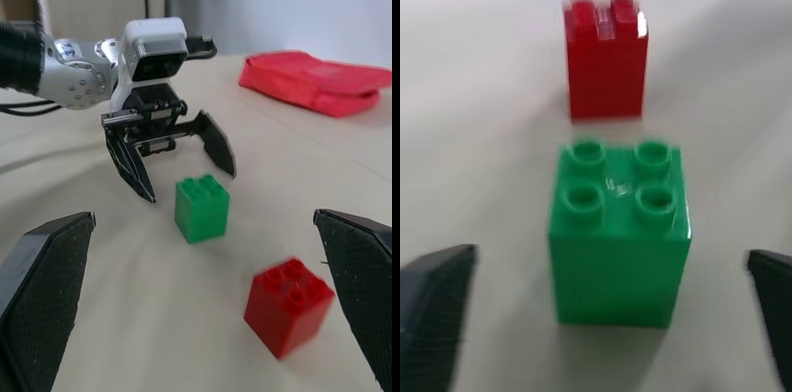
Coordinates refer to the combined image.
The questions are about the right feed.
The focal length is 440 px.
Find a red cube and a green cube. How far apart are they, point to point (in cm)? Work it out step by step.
Red cube: pixel (608, 58), depth ≈ 17.0 cm
Green cube: pixel (620, 239), depth ≈ 9.5 cm
Gap across the image ≈ 7.0 cm
Depth gap = 17.0 − 9.5 = 7.5 cm
Distance = √(gap across the image² + depth gap²) = √(7.0² + 7.5²) = 10.3 cm
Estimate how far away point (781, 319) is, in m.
0.086
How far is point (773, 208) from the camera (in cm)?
14.1
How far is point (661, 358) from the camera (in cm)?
11.1
